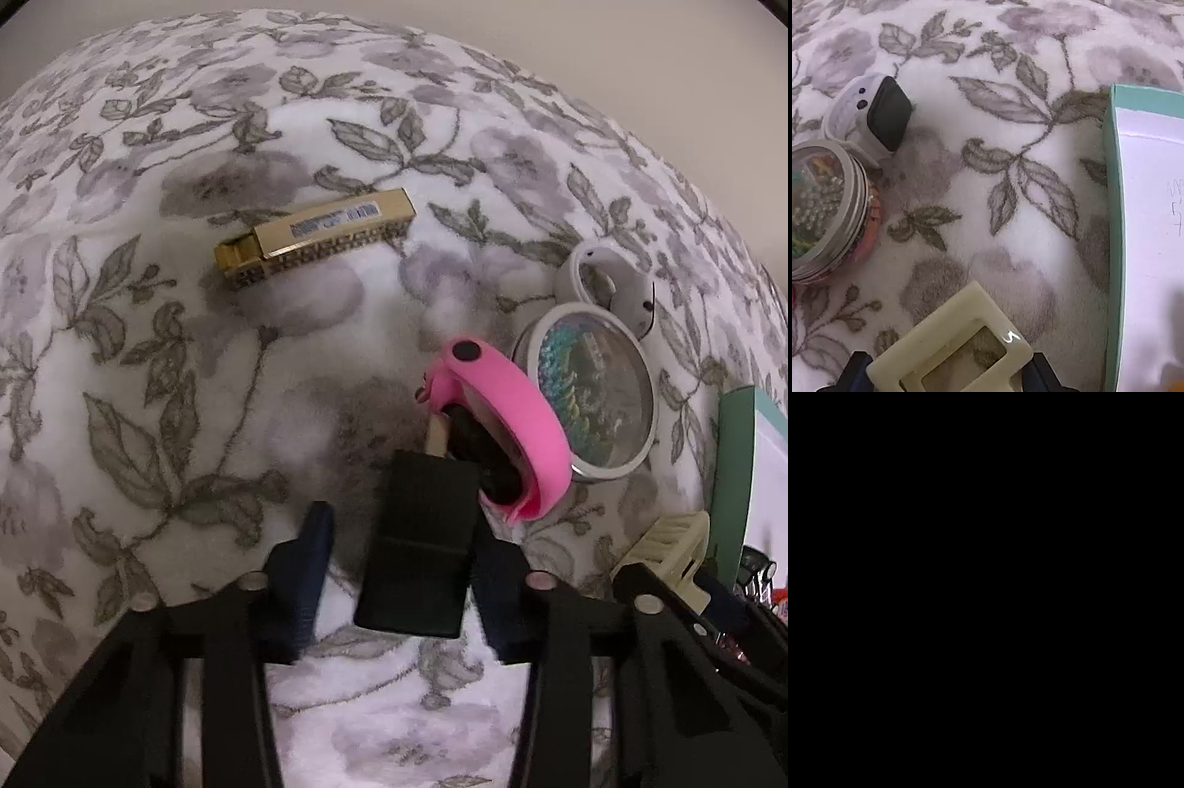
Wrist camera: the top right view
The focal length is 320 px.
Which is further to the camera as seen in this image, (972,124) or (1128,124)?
(972,124)

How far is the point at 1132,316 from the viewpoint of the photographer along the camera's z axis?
0.117 m

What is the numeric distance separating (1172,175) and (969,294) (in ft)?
0.380

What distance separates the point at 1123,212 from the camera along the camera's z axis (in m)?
0.107

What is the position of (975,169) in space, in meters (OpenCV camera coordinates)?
(-0.006, -0.013, 0.159)

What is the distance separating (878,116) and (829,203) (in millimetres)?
50

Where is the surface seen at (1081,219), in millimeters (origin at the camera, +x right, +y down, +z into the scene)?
(42, 9, 141)

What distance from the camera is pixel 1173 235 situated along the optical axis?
0.130 meters

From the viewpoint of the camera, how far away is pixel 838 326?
0.433 feet

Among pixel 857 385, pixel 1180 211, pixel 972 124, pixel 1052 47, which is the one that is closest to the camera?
pixel 857 385

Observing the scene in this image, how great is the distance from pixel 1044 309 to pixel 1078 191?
0.056 metres

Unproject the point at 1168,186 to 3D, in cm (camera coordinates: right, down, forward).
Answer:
(8.7, -0.9, 14.1)

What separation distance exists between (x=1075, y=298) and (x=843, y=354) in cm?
10.8

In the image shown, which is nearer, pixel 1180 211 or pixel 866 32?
pixel 1180 211

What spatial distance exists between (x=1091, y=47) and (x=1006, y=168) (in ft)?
0.364

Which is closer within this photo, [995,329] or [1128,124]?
[995,329]

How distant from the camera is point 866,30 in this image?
0.768 feet

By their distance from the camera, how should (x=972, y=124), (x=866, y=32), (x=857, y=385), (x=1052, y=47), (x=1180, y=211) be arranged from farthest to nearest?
(x=866, y=32)
(x=1052, y=47)
(x=972, y=124)
(x=1180, y=211)
(x=857, y=385)

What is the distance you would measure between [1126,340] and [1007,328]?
0.178ft

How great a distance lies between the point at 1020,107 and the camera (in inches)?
6.82

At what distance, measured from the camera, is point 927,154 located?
16.7cm

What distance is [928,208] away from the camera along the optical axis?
15.3 centimetres

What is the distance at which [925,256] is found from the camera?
142 mm
